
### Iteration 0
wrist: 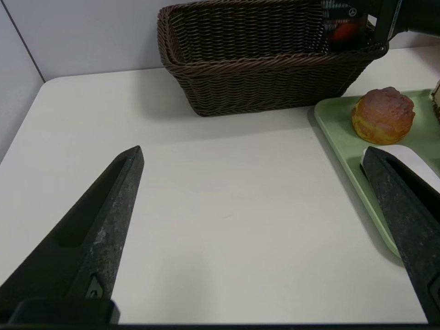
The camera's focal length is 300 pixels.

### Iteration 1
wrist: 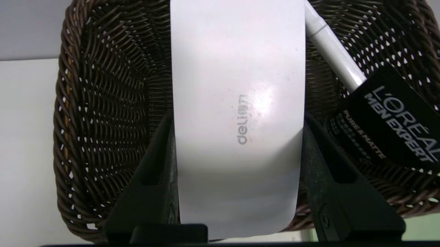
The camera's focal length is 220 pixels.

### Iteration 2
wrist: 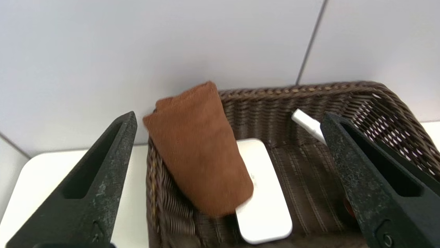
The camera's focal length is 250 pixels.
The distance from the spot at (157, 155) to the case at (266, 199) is 0.138 m.
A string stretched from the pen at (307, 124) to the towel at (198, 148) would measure 0.145 m.
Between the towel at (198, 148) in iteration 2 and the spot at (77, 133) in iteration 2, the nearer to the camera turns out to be the towel at (198, 148) in iteration 2.
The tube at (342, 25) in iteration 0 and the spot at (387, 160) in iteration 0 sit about 0.319 m from each other.
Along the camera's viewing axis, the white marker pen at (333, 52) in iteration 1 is 0.183 m out.
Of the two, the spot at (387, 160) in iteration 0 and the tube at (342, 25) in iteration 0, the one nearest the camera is the spot at (387, 160) in iteration 0.
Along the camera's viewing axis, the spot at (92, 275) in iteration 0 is 0.074 m out.
